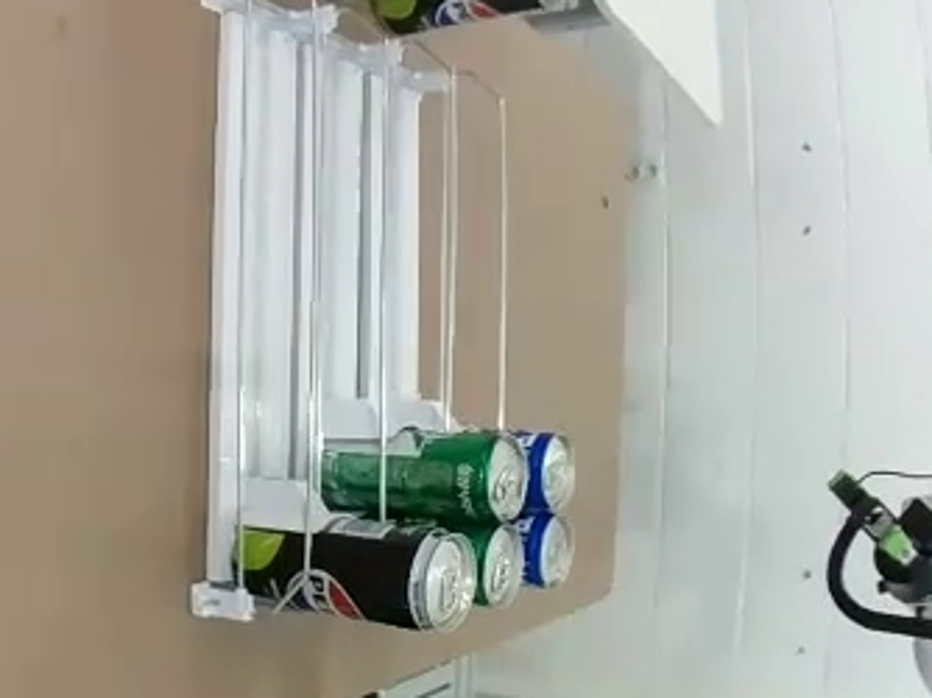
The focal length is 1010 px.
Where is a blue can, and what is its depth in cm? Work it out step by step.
Pixel: (548, 537)
Opposite edges: (544, 514), (549, 584)
Size in the image = sqrt((549 - 544)^2 + (584 - 514)^2) = 70 px
True size ≈ 4.8 cm
Distance from the camera = focal length * true size / size in the image = 1010 * 4.8 / 70 = 69.3 cm
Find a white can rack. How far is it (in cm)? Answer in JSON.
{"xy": [316, 110], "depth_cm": 63.3}
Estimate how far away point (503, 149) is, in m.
0.856
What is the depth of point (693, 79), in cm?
136.2
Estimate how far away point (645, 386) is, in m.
2.108
